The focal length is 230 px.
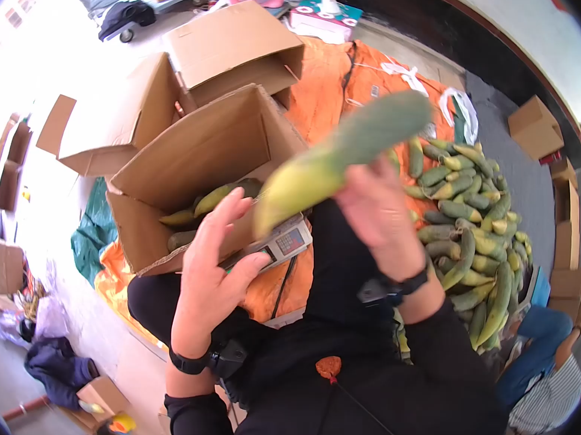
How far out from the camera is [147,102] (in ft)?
1.52

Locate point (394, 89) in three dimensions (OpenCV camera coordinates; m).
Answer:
(0.522, -0.636, 0.930)

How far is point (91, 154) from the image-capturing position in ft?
1.88

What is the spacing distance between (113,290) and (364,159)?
1040 mm

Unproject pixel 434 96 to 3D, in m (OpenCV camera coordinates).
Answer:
(0.783, -0.653, 0.938)

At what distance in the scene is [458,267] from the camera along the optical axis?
0.59 metres

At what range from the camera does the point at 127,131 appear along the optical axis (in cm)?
42.3

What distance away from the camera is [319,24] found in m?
0.90

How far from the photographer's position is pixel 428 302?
0.829ft

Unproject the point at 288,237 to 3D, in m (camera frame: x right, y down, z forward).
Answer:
(-0.005, 0.062, 0.715)

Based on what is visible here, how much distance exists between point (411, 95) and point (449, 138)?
101.8cm

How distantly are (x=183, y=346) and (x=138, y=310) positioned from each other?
0.700 ft

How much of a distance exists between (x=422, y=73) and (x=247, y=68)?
1.08m

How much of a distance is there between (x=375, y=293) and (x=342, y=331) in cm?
16.5

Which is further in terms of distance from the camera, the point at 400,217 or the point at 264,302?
the point at 264,302

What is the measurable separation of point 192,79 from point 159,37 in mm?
981

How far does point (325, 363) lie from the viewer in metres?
0.27

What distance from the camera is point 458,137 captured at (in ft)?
2.90

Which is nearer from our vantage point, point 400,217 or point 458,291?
point 400,217

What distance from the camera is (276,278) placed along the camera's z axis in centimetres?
74.5
